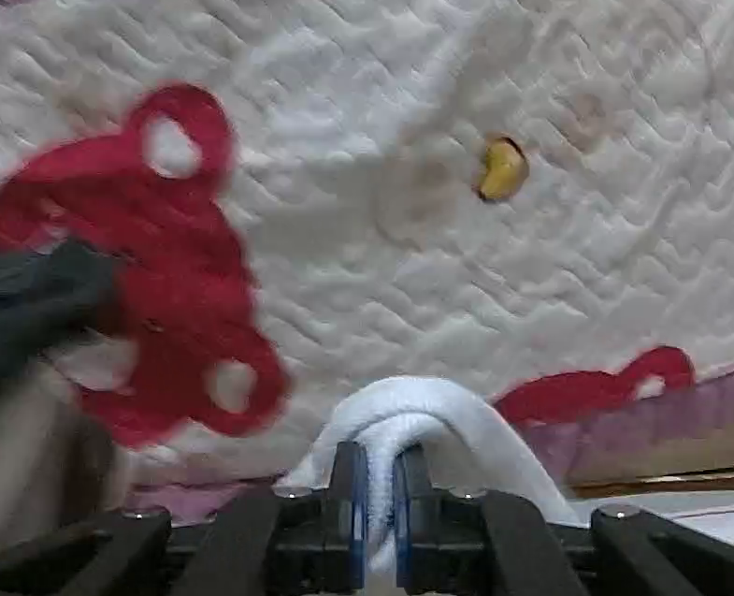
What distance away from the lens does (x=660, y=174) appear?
45.8 centimetres

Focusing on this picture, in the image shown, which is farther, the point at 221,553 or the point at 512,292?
the point at 512,292

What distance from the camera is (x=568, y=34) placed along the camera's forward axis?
427mm

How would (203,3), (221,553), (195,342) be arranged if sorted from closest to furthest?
(221,553)
(203,3)
(195,342)

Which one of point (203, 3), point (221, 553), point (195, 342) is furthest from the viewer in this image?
point (195, 342)

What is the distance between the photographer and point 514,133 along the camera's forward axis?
1.452 feet

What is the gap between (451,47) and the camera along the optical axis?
0.422 metres

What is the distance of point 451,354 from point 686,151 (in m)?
0.222

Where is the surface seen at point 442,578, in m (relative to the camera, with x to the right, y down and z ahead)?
(0.011, 0.041, 0.097)

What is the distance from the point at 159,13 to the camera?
0.406 metres

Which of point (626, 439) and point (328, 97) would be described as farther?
point (626, 439)

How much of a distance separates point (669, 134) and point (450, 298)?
19.3cm

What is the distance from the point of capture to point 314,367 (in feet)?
1.559

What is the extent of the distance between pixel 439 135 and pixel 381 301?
11.6cm

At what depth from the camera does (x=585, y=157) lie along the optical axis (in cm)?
45.1

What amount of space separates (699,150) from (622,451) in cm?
23.8

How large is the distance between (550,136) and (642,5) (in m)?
0.117

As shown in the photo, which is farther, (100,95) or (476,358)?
(476,358)

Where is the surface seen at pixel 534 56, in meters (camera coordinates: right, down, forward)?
(0.108, -0.156, 0.429)

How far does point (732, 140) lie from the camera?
0.454 meters

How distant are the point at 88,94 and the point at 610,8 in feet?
1.142

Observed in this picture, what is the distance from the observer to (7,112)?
1.354 feet

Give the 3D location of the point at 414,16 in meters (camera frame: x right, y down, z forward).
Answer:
(0.030, -0.176, 0.416)
